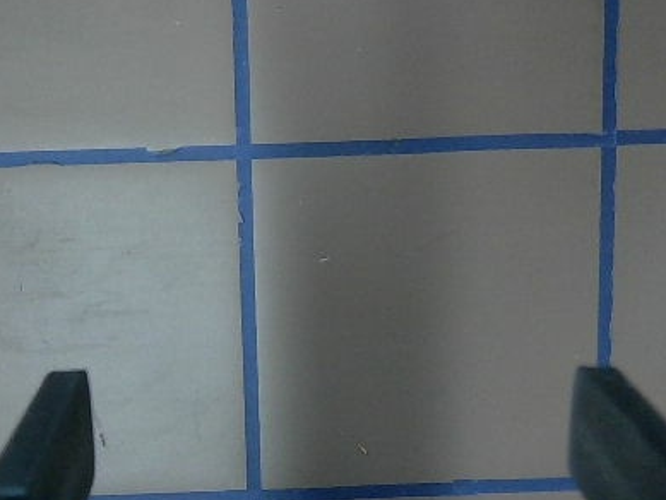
Along the camera's viewing axis, the point at (103, 226) is 0.52 m out.
The point at (451, 392) is at a depth of 0.56 m.
The point at (642, 235) appears at a camera distance of 0.55 m.
The photo places the point at (588, 112) at a depth of 0.53 m.
Along the camera's viewing axis, the point at (625, 274) is 0.55 m out.
The estimated depth of the point at (303, 379) from the camera is 0.55 m.
Between the point at (625, 274) and the point at (331, 281), the distance is 0.20 m.
From the lens, the point at (331, 281) is about 0.54 m away.
